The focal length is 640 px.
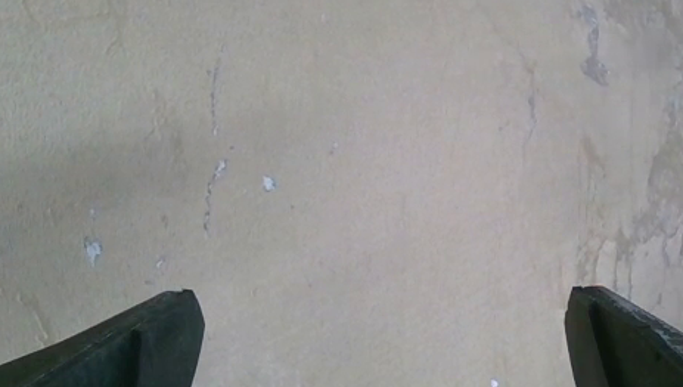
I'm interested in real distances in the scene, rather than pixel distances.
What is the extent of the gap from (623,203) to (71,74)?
0.353 meters

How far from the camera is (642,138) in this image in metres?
0.451

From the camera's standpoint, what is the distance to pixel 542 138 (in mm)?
375

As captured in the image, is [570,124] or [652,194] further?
[652,194]

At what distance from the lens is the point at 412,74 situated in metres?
0.316

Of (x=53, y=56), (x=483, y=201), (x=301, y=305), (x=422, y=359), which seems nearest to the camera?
(x=53, y=56)

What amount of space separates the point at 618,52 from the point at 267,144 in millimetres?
305

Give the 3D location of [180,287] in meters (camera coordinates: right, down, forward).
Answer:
(-0.057, 0.034, 0.236)

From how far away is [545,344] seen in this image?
14.02 inches

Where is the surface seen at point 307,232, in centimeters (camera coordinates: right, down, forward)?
(-1.3, 1.6, 27.0)

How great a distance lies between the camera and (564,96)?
1.290ft

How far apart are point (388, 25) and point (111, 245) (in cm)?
16.5

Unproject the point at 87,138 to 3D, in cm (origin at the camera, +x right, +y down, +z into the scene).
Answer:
(-8.4, -1.9, 22.3)

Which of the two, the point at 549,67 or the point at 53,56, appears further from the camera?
the point at 549,67

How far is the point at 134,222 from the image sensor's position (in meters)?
0.229

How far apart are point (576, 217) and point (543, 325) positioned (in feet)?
0.250

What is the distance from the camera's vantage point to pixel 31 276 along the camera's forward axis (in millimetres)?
209

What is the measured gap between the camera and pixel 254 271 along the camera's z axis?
25.4cm

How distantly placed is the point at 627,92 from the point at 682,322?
183mm

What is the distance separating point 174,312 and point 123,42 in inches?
5.15

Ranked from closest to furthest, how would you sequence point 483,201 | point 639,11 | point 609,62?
1. point 483,201
2. point 609,62
3. point 639,11

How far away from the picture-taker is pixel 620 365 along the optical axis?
116mm

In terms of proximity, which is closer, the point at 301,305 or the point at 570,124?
the point at 301,305
